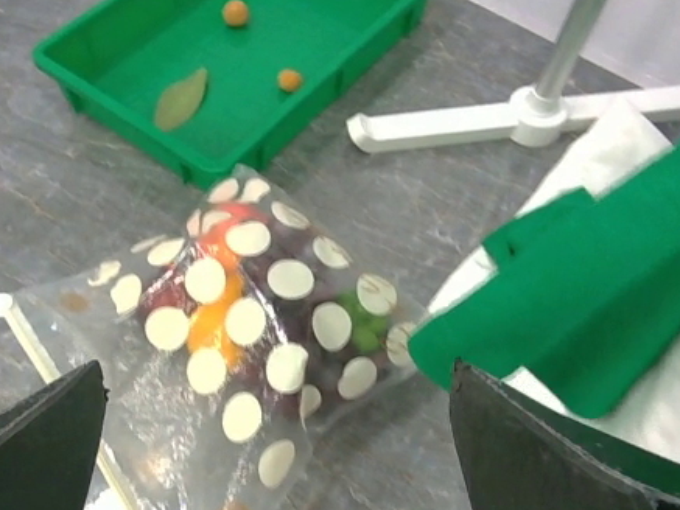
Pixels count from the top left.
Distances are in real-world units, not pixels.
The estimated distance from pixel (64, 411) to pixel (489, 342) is 142 mm.
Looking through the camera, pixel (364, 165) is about 592 mm away.
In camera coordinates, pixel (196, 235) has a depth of 412 mm.
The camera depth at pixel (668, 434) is 213 mm.
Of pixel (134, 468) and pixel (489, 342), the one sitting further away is pixel (134, 468).
